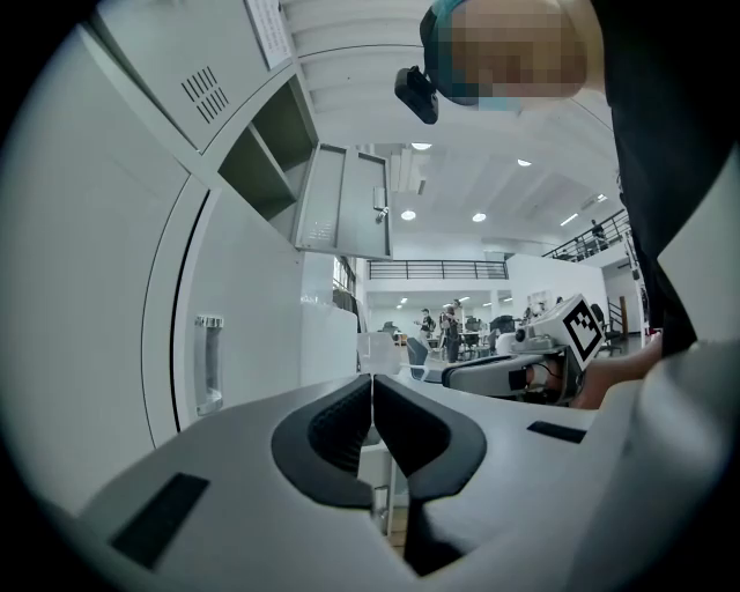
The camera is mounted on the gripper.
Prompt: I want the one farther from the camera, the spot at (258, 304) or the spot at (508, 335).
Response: The spot at (508, 335).

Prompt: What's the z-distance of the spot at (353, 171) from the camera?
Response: Approx. 0.492 m.

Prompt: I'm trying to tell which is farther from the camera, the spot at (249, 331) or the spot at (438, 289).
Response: The spot at (438, 289).

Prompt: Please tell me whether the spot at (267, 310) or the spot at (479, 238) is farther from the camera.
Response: The spot at (479, 238).

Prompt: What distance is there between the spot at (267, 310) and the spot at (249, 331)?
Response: Approx. 0.057 m.

